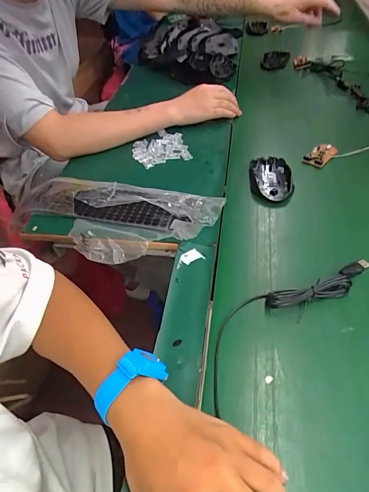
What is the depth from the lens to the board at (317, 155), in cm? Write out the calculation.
Edge pixels: (309, 164), (332, 145)
Actual size across the view: about 5.3 cm
Apparent size = sqrt((332 - 309)^2 + (164 - 145)^2) = 30 px
Focal length: about 340 px
Depth = focal length * actual size / apparent size = 340 * 5.3 / 30 = 60.1 cm
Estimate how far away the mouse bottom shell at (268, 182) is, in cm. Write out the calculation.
Edge pixels: (271, 156), (271, 202)
Actual size across the view: about 7.6 cm
Apparent size = 202 - 156 = 46 px
Depth = focal length * actual size / apparent size = 340 * 7.6 / 46 = 56.2 cm
